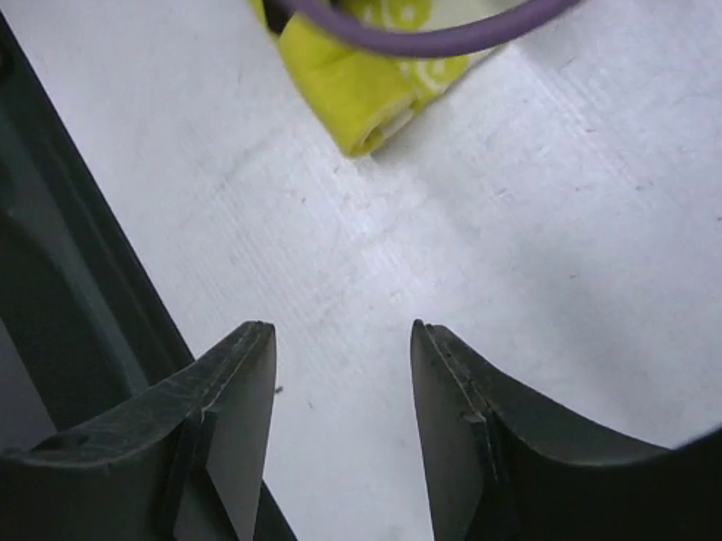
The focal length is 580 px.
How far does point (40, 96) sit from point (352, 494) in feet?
1.118

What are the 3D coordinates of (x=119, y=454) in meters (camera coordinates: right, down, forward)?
(-0.026, 0.020, 0.062)

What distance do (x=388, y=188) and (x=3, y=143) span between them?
0.295 m

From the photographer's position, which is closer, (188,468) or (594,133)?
(188,468)

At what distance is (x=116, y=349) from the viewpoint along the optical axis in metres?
0.388

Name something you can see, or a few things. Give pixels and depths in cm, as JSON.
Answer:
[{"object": "yellow towel", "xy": [363, 102], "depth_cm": 27.9}]

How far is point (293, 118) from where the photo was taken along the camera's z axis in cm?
33.4

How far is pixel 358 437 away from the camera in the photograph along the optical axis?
335mm

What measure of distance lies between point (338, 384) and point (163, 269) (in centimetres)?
13.7

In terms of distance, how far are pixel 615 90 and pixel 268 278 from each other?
212mm

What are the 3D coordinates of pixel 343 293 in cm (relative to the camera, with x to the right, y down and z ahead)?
(-1.0, 1.3, 33.2)

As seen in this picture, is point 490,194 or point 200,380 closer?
point 200,380

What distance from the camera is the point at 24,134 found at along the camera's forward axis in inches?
15.85

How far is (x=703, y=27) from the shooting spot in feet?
0.868

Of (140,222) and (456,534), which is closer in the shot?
(456,534)

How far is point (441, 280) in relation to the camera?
313mm

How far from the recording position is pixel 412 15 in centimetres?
30.7

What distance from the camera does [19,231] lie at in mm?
410
